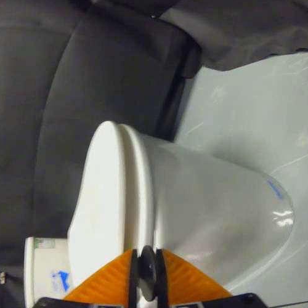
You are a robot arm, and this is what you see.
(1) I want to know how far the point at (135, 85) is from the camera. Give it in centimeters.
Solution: 81.6 cm
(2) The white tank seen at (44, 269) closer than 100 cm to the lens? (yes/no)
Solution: yes
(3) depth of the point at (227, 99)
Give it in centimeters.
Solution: 50.4 cm
